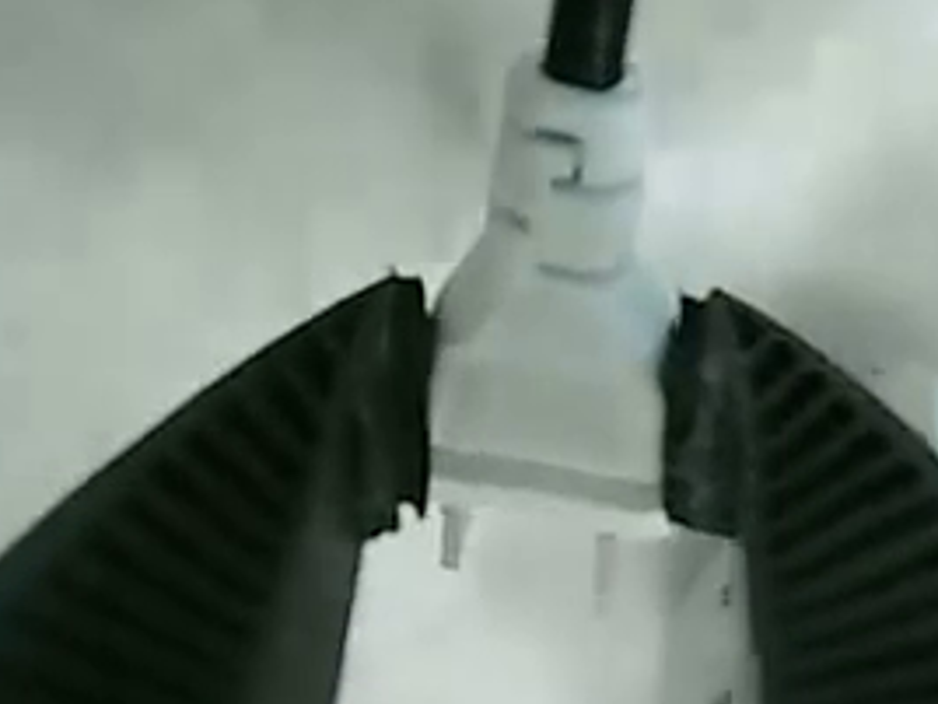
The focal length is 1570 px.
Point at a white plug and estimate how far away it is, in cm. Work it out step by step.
Pixel: (547, 411)
Endpoints: (547, 514), (561, 84)
Span in pixels = sqrt((561 - 547)**2 + (514 - 84)**2) = 430 px
Real span ~ 3.5 cm
Depth = focal length * real span / span in pixels = 1570 * 3.5 / 430 = 12.8 cm
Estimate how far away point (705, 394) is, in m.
0.121
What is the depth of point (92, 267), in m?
0.149
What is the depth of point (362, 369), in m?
0.120
